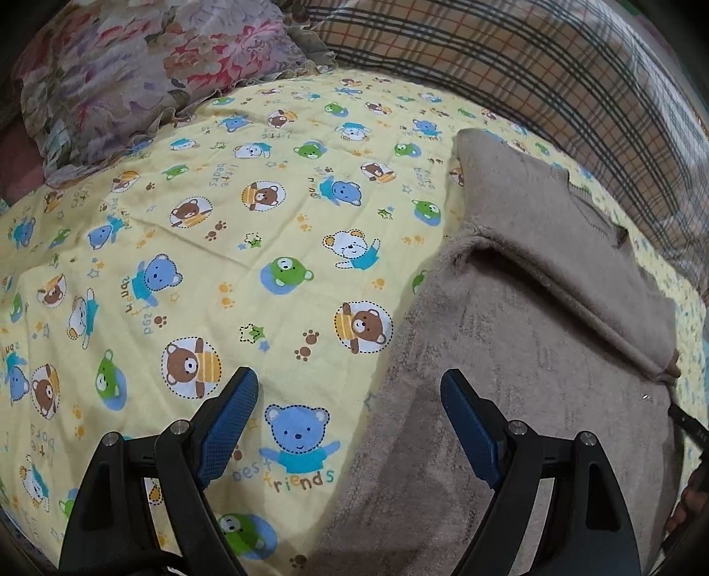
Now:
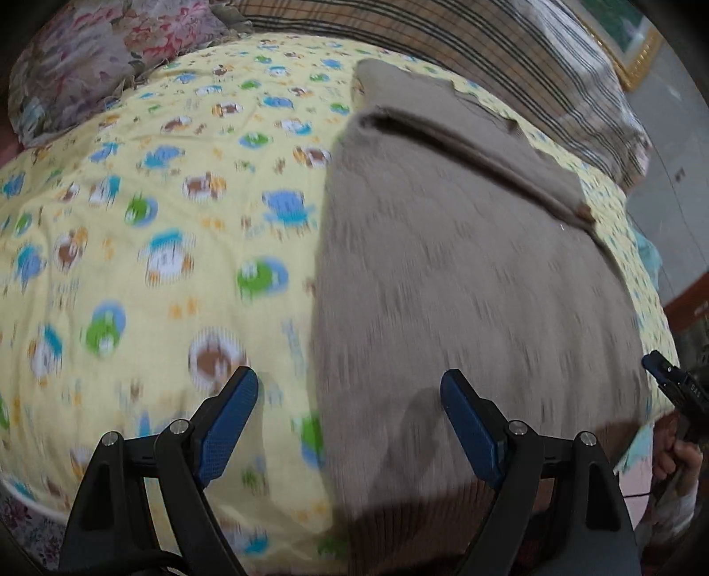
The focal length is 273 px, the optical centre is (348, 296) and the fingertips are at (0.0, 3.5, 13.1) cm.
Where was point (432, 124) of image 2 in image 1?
[550, 270]
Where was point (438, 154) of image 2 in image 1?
[540, 309]
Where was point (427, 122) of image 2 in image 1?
[541, 264]
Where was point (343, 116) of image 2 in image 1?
[429, 230]
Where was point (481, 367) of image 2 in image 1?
out of view
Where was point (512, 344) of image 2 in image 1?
out of view
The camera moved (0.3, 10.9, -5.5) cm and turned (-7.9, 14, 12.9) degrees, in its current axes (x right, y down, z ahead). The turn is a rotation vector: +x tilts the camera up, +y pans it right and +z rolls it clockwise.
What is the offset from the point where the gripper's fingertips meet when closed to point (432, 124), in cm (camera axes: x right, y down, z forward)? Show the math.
Match in image 1: (550, 270)
Lens distortion: too large to triangulate
Depth ~ 23.2 cm
Right of the camera ~ 8.7 cm
Down from the camera ~ -17.8 cm
From the fingertips = (right, down, depth) - fingertips = (8.7, -17.8, 23.2) - (0.0, 3.5, 13.1) = (8.7, -21.3, 10.1) cm
Between the fingers? no
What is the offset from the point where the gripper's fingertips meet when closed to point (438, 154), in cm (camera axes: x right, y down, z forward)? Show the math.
Match in image 1: (540, 309)
Lens distortion: too large to triangulate
Depth ~ 23.8 cm
Right of the camera ~ 9.1 cm
Down from the camera ~ -14.3 cm
From the fingertips = (right, down, depth) - fingertips = (9.1, -14.3, 23.8) - (0.0, 3.5, 13.1) = (9.1, -17.8, 10.7) cm
Between the fingers? no
